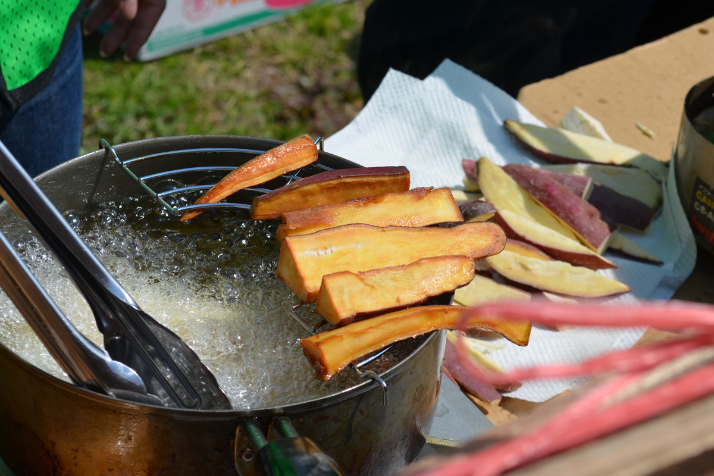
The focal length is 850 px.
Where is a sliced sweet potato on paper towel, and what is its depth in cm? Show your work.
Location: (554, 275)
Edge pixels: (486, 260), (629, 290)
Size in the image = sqrt((629 - 486)^2 + (290 - 260)^2) = 146 px
Real size ≈ 10.0 cm
Distance from the camera = focal length * real size / size in the image = 850 * 10.0 / 146 = 58.2 cm
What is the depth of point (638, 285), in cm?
61.0
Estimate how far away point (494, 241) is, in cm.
41.3
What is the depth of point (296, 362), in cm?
40.7
